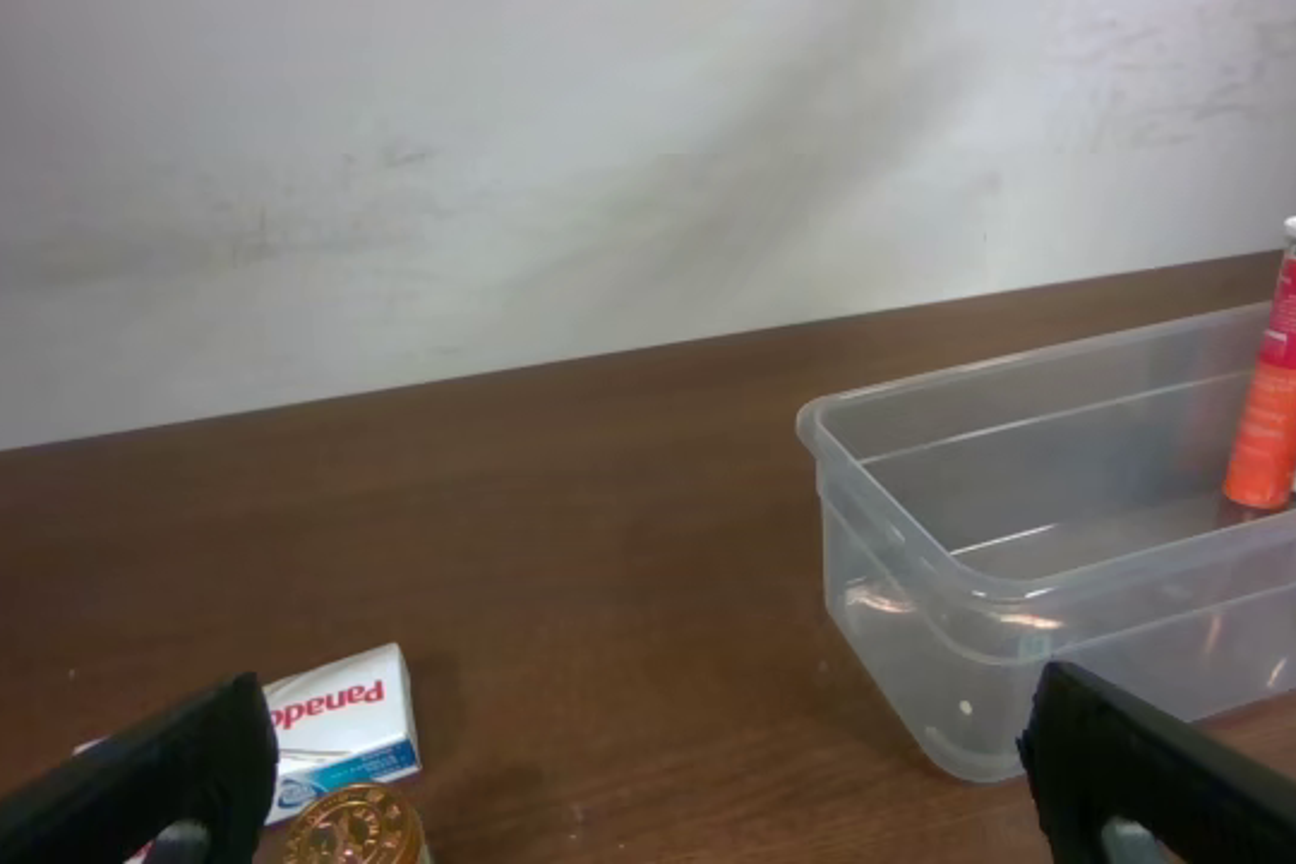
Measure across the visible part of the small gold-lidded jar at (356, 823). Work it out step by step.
True size ≈ 3.7 cm
Edges: (294, 823), (418, 823)
Size in the image = 418 - 294 = 124 px
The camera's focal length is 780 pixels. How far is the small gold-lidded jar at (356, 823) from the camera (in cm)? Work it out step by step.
Distance = focal length · true size / size in the image = 780 · 3.7 / 124 = 23.3 cm
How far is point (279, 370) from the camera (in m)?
0.589
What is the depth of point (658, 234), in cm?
59.9
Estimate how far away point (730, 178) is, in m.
0.590
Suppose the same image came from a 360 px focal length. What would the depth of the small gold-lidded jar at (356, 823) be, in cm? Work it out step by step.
Distance = focal length · true size / size in the image = 360 · 3.7 / 124 = 10.7 cm
